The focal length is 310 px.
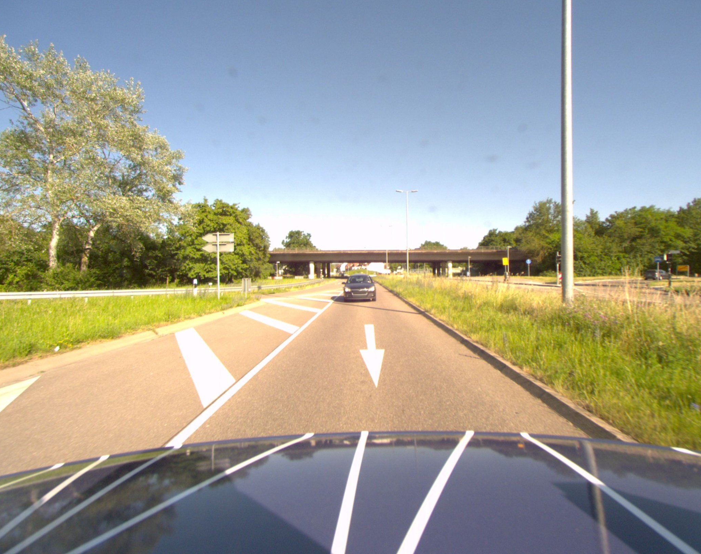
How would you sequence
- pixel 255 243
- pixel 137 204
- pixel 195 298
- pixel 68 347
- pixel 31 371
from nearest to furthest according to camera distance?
pixel 31 371
pixel 68 347
pixel 195 298
pixel 137 204
pixel 255 243

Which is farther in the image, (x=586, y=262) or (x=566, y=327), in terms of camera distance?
(x=586, y=262)

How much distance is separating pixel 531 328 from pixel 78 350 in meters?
9.86

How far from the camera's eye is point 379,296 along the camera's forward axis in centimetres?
2056

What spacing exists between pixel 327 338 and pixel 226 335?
122 inches

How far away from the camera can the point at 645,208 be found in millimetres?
60018

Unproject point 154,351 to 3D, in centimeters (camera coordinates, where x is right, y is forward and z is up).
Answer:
(-449, 739, -172)

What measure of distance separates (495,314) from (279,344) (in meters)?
6.05

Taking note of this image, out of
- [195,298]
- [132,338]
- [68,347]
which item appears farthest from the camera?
[195,298]

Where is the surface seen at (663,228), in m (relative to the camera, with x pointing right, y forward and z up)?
(57.89, 54.59, 8.87)

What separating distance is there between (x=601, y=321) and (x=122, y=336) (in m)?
10.6

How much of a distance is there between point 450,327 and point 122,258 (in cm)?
4185

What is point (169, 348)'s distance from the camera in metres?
7.66

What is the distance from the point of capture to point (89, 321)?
29.8 ft

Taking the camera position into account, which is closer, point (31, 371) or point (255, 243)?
point (31, 371)

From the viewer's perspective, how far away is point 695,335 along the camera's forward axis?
3607 mm

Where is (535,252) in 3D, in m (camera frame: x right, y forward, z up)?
(40.26, 65.52, 5.35)

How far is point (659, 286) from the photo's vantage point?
27672 millimetres

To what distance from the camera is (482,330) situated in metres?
6.58

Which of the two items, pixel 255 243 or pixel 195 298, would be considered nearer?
pixel 195 298

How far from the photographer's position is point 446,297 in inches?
520

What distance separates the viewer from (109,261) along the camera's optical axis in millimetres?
38178

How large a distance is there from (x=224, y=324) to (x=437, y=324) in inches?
284
